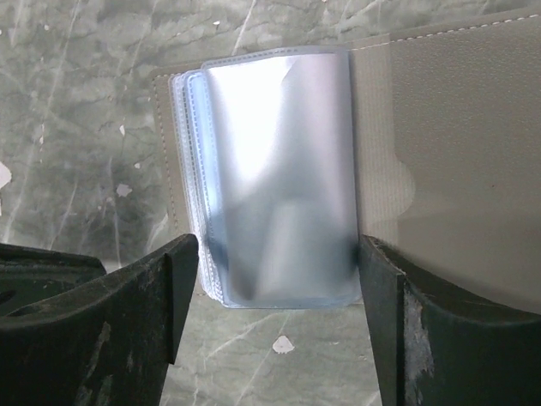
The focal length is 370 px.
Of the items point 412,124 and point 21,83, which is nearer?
point 412,124

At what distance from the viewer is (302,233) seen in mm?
144

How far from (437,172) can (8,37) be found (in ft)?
0.678

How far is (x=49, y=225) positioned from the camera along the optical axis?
0.205 meters

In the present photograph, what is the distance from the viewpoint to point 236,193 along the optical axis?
0.476 feet

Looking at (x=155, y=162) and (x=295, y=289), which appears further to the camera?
(x=155, y=162)

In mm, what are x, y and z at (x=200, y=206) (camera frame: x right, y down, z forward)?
(-30, 1, 160)

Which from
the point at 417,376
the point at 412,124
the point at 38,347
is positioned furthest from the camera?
the point at 412,124

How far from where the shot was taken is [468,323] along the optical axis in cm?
6.1

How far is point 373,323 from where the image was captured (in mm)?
129

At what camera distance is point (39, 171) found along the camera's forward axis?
199mm

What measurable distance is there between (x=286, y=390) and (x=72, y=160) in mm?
155

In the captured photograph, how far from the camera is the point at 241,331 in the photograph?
0.182m

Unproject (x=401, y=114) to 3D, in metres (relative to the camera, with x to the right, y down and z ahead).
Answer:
(0.048, -0.033, 0.134)

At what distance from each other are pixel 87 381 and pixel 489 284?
0.134 meters

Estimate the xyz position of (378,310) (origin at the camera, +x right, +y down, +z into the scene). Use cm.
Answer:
(3.6, 3.5, 12.1)

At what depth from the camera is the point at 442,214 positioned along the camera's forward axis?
13.6 centimetres

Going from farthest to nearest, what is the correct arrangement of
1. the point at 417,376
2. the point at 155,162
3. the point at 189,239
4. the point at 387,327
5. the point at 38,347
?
the point at 155,162
the point at 189,239
the point at 387,327
the point at 417,376
the point at 38,347

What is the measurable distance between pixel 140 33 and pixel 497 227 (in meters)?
0.164

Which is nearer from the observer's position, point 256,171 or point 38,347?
point 38,347

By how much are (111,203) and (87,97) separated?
0.051 m

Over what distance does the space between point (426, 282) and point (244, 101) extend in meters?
0.086

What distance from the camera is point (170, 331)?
0.132 metres
